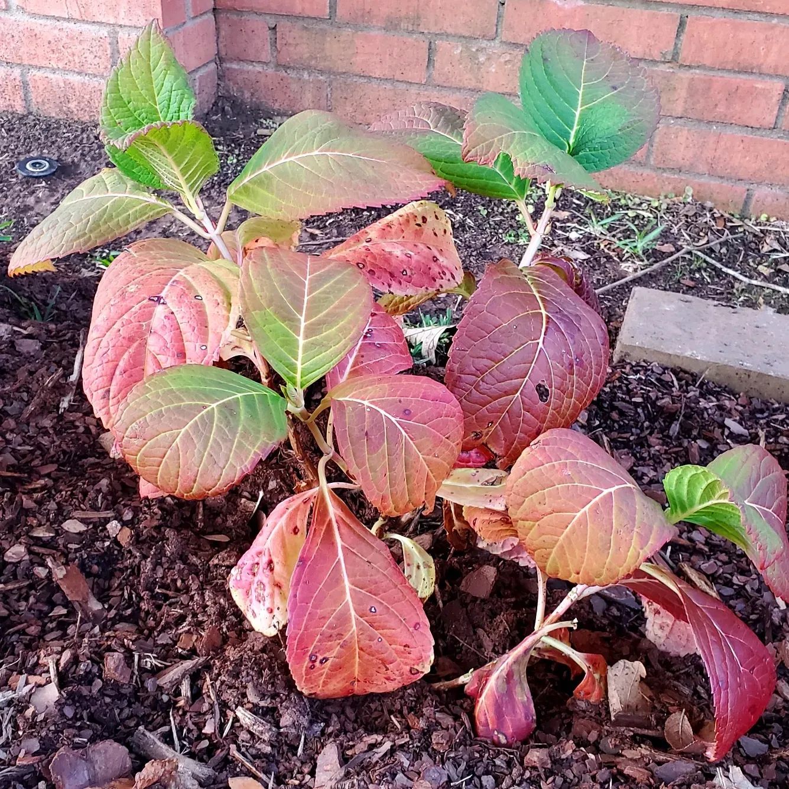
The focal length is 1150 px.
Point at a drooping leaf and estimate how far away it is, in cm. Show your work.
Position in the image: (328, 169)
Edges: (230, 184), (429, 165)
Span in the image = √((429 - 230)² + (184 - 165)²) = 200 px
Real span ≈ 13.2 cm
Distance = focal length · real span / span in the image = 1150 · 13.2 / 200 = 75.9 cm
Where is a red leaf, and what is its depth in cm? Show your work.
Position in the image: (352, 611)
Edges: (324, 490), (371, 692)
Span in the image = √((371 - 324)² + (692 - 490)²) = 207 px
Real span ≈ 13.9 cm
Distance = focal length · real span / span in the image = 1150 · 13.9 / 207 = 77.2 cm
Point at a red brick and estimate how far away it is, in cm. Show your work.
Position in the image: (353, 52)
Edges: (277, 41), (427, 61)
Span in the image = √((427 - 277)² + (61 - 41)²) = 151 px
Real span ≈ 22.7 cm
Distance = focal length · real span / span in the image = 1150 · 22.7 / 151 = 172.9 cm
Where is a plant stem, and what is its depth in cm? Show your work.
Position in the image: (541, 226)
Edges: (524, 268), (557, 185)
Span in the image = √((557 - 524)² + (268 - 185)²) = 89 px
Real span ≈ 6.5 cm
Distance = focal length · real span / span in the image = 1150 · 6.5 / 89 = 84.0 cm
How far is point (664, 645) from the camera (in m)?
0.930
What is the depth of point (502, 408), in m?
0.762
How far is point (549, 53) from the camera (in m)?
0.826
